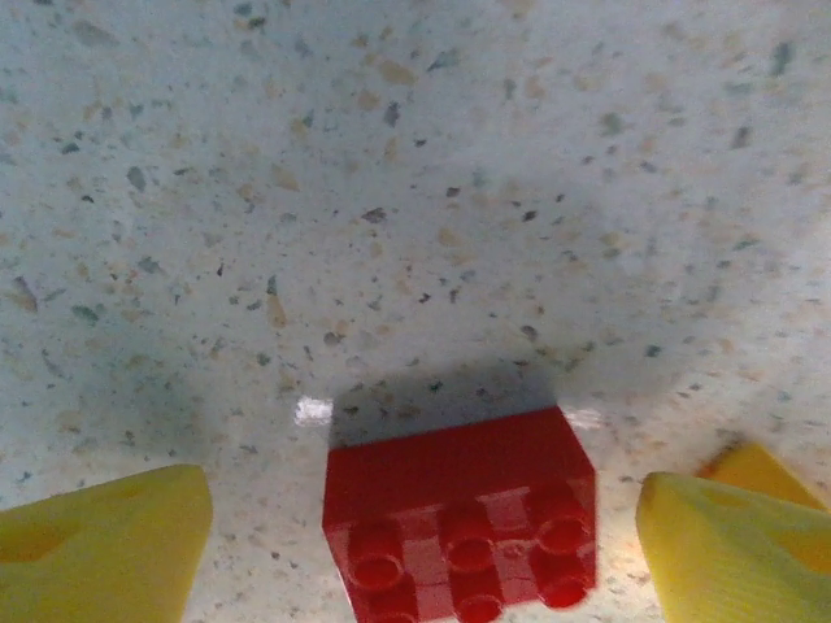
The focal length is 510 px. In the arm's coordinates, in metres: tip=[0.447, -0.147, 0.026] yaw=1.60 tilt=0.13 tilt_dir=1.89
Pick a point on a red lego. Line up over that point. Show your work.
Red lego: pixel (461, 513)
Where the gripper would land: (422, 496)
Gap right in the picture ≈ 0.006 m
Gap up in the picture ≈ 0.002 m
Picture right, in the arm's axes = (cos(yaw), sin(yaw)) = (cos(1.60), sin(1.60)) = (-0.029, 1.000)
Picture up, in the arm's axes = (-sin(yaw), cos(yaw)) = (-1.000, -0.029)
Move = gap right * picture right + gap up * picture up = 0.006 * (-0.029, 1.000) + 0.002 * (-1.000, -0.029) = (-0.002, 0.006) m
New position = tip + move = (0.447, -0.147) + (-0.002, 0.006) = (0.445, -0.141) m
Length of the move = sqrt((-0.002)^2 + 0.006^2) = 0.006 m
Lined up before moving (within 0.02 m)? 0.006 < 0.02, so yes
